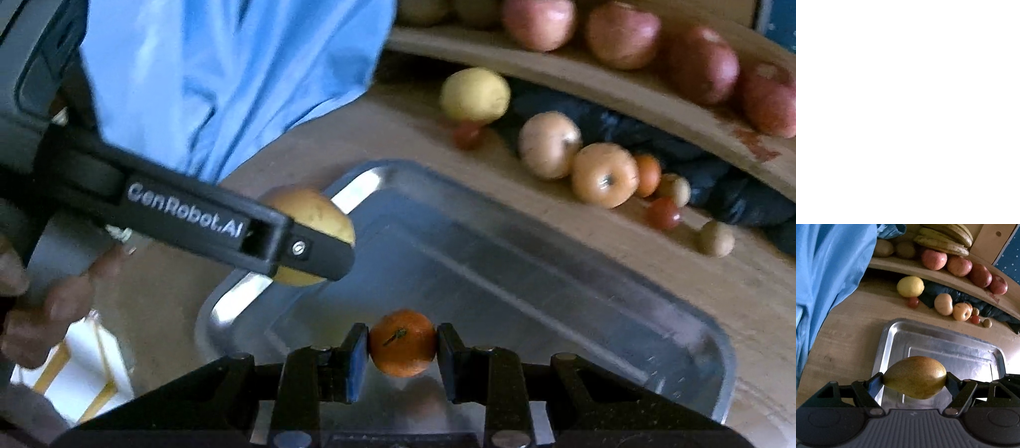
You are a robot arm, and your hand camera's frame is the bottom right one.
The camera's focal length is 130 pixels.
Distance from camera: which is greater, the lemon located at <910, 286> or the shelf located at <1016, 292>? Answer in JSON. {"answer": "shelf"}
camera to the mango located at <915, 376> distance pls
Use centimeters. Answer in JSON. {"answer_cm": 12.3}
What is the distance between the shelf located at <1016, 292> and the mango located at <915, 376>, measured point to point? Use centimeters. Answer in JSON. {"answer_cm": 50.2}
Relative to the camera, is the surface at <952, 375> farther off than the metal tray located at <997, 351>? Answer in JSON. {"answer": false}
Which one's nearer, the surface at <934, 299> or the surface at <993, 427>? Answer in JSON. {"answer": "surface at <993, 427>"}
